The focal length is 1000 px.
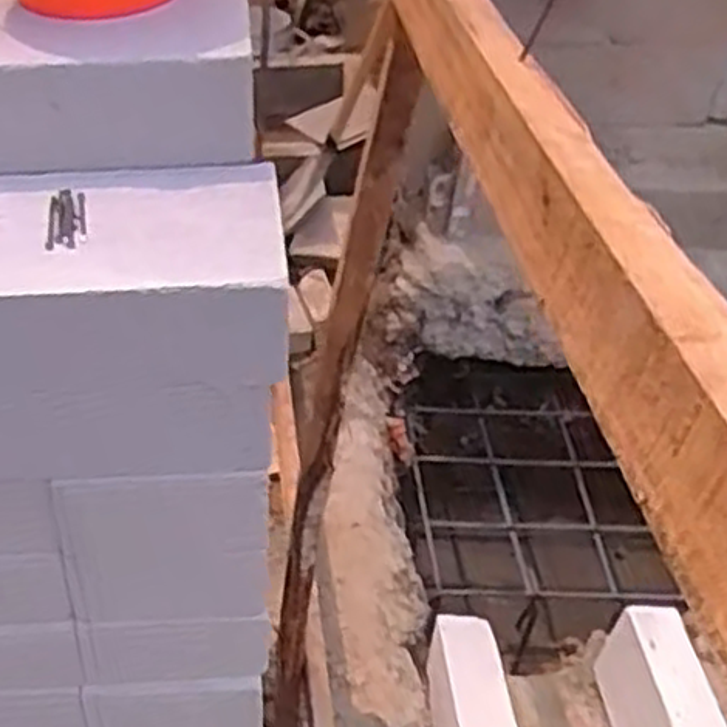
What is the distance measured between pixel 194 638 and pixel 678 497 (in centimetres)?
75.8

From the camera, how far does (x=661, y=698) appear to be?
6.368 feet

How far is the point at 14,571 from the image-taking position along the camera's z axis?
36.68 inches

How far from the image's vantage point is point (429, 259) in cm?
297.9

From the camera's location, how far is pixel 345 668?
1.837 metres

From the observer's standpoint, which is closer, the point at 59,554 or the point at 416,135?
the point at 59,554

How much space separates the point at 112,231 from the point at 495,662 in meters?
1.301

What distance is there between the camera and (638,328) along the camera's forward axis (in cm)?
39.0

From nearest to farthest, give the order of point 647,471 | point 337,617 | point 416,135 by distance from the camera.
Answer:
point 647,471 → point 337,617 → point 416,135

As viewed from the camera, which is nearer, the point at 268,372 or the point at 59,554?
the point at 268,372

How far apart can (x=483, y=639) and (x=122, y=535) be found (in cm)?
110.5

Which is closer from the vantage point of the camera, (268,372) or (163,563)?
(268,372)

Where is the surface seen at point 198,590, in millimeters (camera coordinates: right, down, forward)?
(-164, 227, 976)

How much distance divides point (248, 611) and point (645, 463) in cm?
69.7

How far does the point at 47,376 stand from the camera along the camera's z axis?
80.0 centimetres

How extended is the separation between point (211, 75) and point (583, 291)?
55.6 cm

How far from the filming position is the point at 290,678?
1.547 m

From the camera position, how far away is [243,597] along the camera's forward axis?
3.237ft

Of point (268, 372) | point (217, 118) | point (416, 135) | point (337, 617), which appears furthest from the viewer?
point (416, 135)

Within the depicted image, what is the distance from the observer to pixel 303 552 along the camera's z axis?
1.407 meters

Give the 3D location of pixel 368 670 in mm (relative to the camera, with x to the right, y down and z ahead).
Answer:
(11, 576, 1849)

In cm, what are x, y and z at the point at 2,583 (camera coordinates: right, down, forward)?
(-35.7, 21.8, 93.9)

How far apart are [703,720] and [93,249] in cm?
150.7
